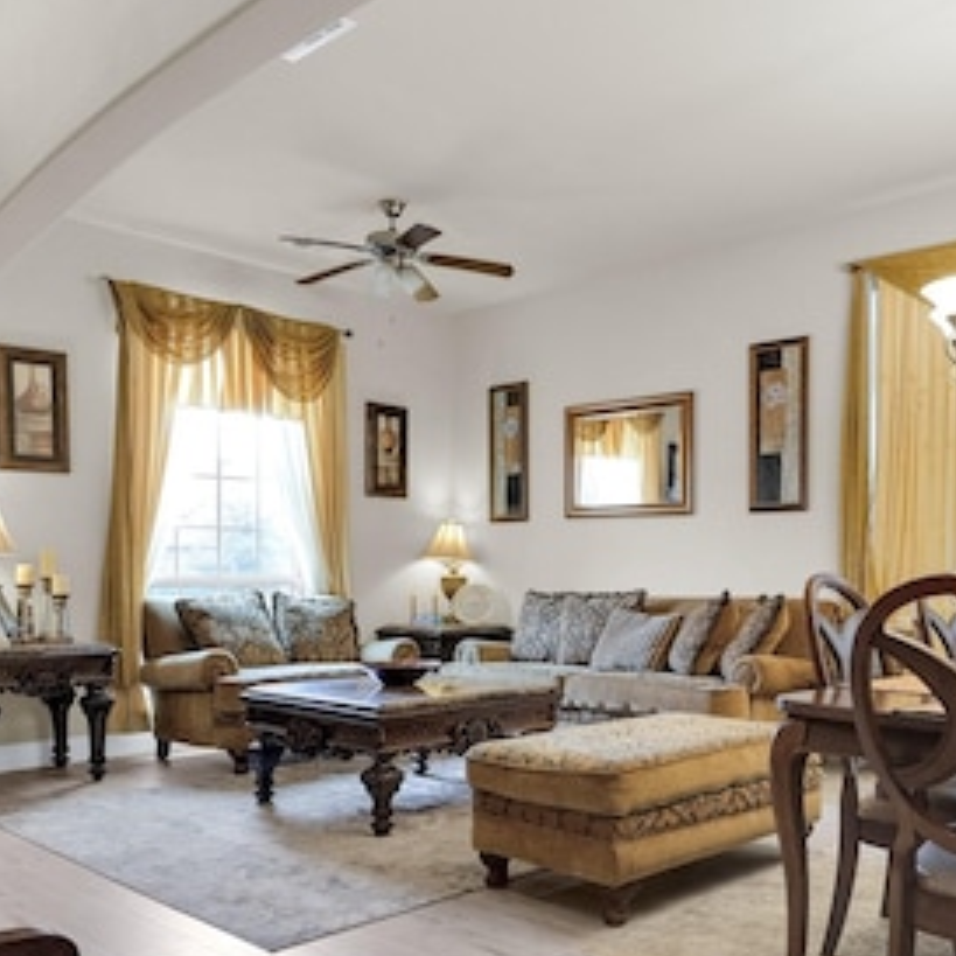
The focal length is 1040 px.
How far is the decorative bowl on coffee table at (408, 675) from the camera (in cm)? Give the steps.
Endpoints: (370, 669), (439, 669)
Actual size: about 29.5 cm
Size in the image = 439 - 370 = 69 px
Depth = focal length * actual size / size in the image = 1040 * 29.5 / 69 = 444.6 cm
